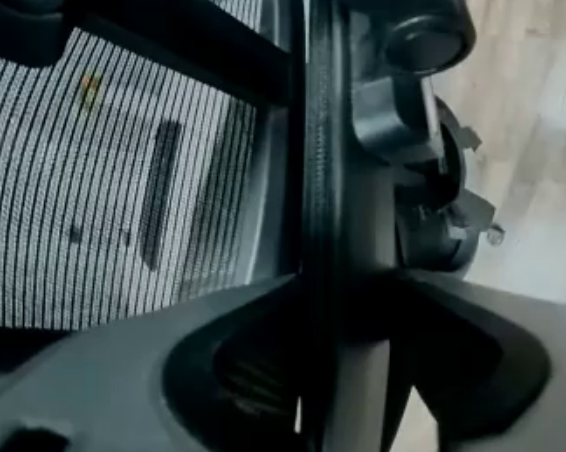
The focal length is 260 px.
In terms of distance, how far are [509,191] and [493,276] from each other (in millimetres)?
318

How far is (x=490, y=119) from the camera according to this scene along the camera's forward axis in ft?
2.416

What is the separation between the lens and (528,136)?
642mm

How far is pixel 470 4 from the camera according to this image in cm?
68.1

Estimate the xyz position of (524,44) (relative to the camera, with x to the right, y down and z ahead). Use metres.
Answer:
(0.907, -0.637, 0.566)

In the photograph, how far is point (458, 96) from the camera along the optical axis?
31.97 inches

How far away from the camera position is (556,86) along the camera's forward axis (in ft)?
1.723

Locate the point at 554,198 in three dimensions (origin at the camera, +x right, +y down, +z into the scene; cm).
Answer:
(89.2, -2.8, 60.6)

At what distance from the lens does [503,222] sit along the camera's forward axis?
29.39 inches

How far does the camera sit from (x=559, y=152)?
1.869 feet

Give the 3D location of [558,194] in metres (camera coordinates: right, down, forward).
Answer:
(0.901, -0.039, 0.596)

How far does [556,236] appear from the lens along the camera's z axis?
0.615 meters

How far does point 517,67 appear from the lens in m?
0.611
